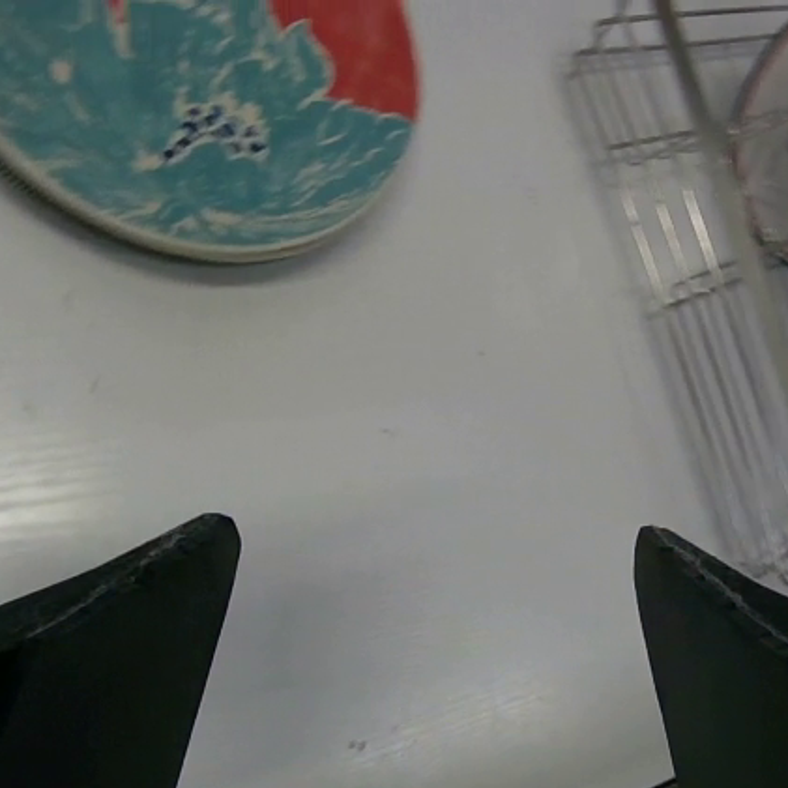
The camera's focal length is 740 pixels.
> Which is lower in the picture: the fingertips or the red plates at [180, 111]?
the fingertips
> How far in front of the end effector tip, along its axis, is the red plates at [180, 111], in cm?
24.0 cm
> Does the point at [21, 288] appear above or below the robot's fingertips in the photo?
above
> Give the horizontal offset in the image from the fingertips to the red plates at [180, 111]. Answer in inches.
4.7 in left
